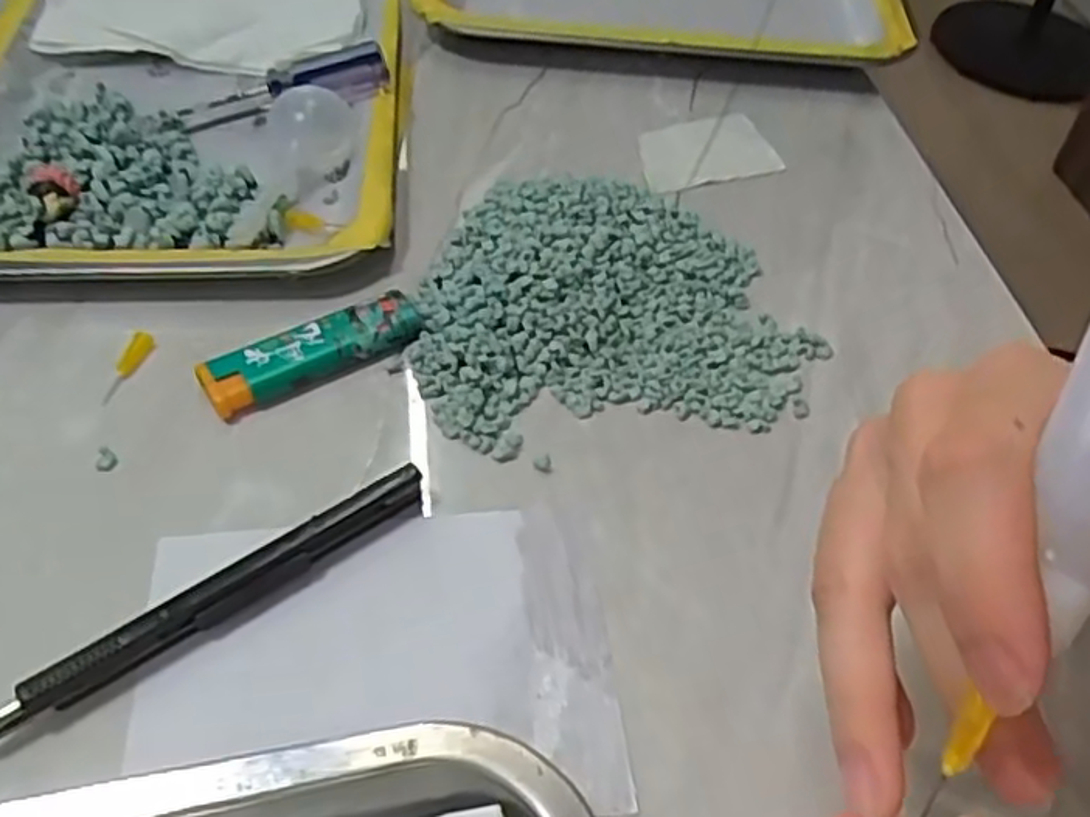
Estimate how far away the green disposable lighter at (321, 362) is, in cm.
34.3
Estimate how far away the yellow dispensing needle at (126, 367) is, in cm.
34.0
